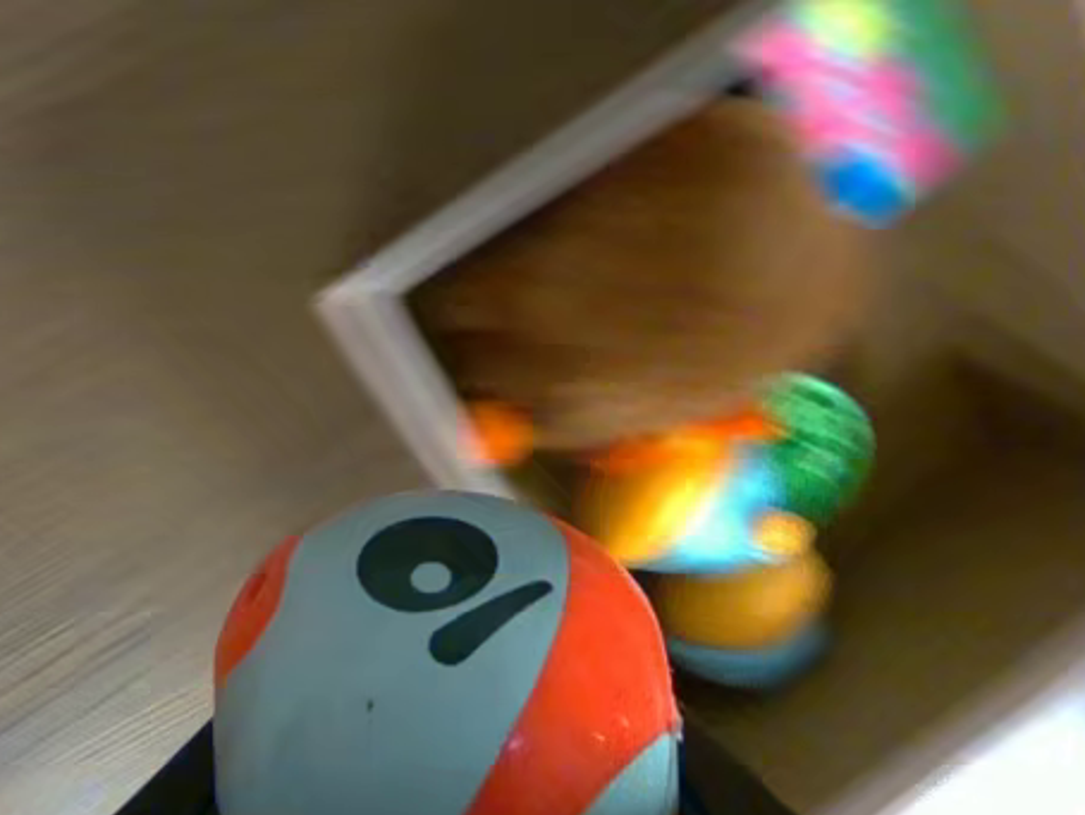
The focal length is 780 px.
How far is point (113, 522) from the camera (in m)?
0.257
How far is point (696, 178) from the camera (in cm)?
19.9
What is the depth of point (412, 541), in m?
0.081
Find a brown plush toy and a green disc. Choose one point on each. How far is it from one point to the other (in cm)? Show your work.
Brown plush toy: at (672, 287), depth: about 20.4 cm
Green disc: at (825, 452), depth: about 25.9 cm
Difference in the image plane: about 8.1 cm
Depth difference = 25.9 - 20.4 = 5.5 cm
Distance = sqrt(difference in the image plane^2 + depth difference^2) = sqrt(8.1^2 + 5.5^2) = 9.8 cm
